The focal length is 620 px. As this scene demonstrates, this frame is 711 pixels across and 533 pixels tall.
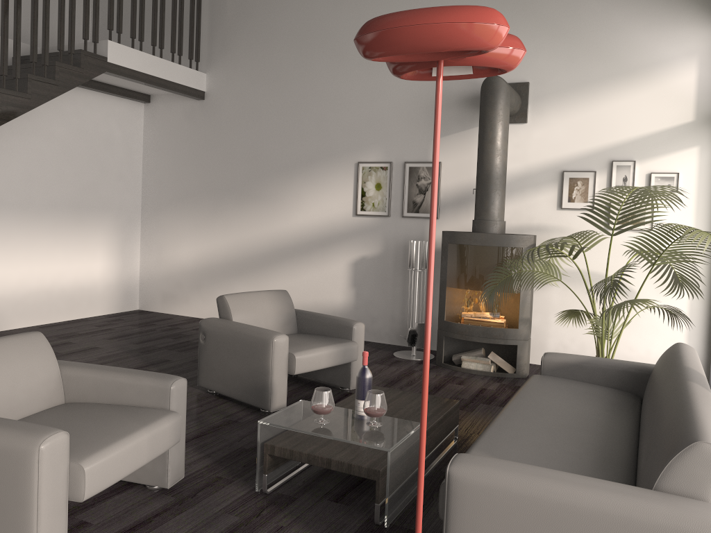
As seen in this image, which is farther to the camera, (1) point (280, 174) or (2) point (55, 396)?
(1) point (280, 174)

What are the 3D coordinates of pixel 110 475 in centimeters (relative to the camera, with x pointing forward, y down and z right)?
(233, 88, -93)

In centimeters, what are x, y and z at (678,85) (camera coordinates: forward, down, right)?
(529, -136, 278)

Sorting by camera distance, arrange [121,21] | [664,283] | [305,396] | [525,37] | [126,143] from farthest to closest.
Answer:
[126,143] → [121,21] → [525,37] → [664,283] → [305,396]

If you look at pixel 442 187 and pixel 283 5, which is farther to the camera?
pixel 283 5

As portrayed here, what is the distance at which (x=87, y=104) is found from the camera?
7.17 metres

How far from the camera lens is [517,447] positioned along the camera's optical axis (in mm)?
2508

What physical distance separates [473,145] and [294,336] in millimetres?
2719

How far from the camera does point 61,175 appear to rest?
22.7 ft

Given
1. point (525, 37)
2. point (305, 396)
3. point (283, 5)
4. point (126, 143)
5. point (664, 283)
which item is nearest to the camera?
point (305, 396)

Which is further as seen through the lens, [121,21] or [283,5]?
[283,5]

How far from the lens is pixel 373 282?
659cm

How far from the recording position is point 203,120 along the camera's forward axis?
7539 mm

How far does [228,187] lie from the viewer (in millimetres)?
7390

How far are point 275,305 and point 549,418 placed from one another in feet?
8.23

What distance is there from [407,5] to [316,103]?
1.41 m

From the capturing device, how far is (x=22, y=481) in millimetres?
2090

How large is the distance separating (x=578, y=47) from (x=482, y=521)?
4829 millimetres

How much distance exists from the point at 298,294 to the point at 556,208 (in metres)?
2.95

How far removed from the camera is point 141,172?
799 centimetres

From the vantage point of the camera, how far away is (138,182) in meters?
7.95

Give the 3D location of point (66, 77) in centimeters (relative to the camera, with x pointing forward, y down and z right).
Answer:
(576, -155, -271)

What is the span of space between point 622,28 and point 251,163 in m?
4.12
